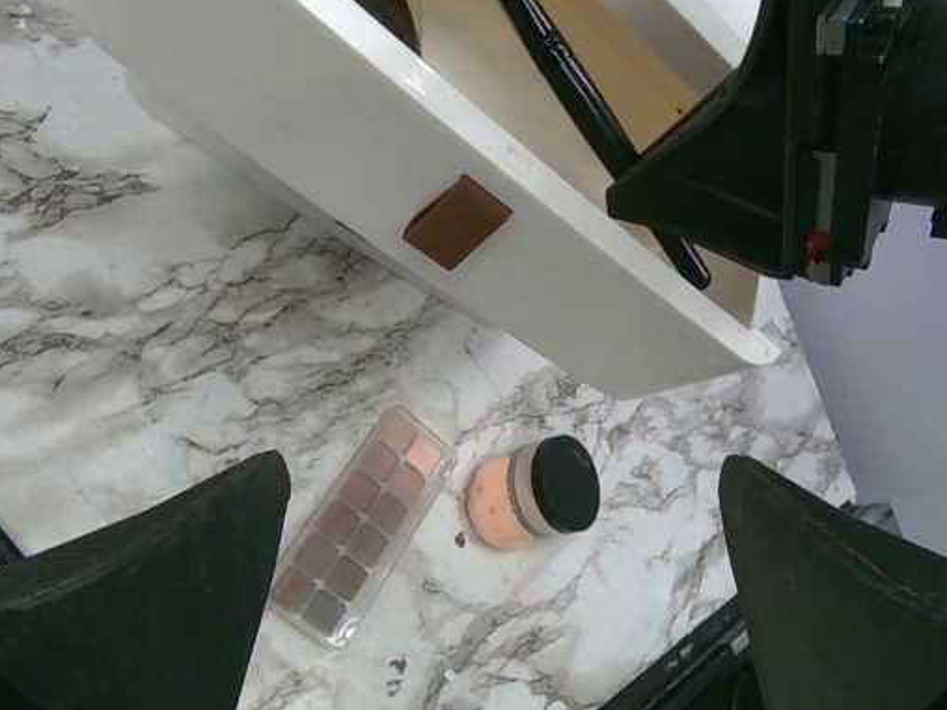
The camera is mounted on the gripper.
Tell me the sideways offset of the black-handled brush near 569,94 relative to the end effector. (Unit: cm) right 1.9
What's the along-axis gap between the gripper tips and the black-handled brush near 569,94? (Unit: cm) 17.1
